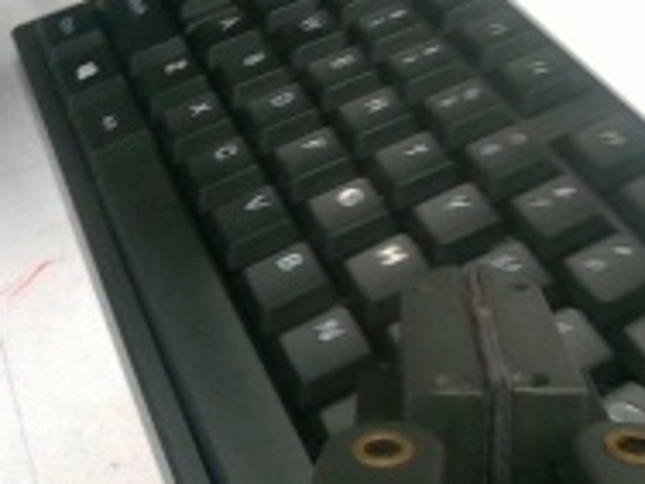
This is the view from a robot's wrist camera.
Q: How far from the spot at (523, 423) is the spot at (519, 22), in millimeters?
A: The distance is about 144 millimeters.
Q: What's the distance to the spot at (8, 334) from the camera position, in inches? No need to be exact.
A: The camera is 7 inches from the spot at (8, 334).
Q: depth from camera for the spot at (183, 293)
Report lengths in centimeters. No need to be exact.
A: The depth is 16 centimeters.
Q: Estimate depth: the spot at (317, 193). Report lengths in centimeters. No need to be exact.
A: Maybe 17 centimeters.
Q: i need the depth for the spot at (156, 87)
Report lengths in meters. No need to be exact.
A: That's 0.20 meters.
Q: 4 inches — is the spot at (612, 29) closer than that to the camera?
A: no
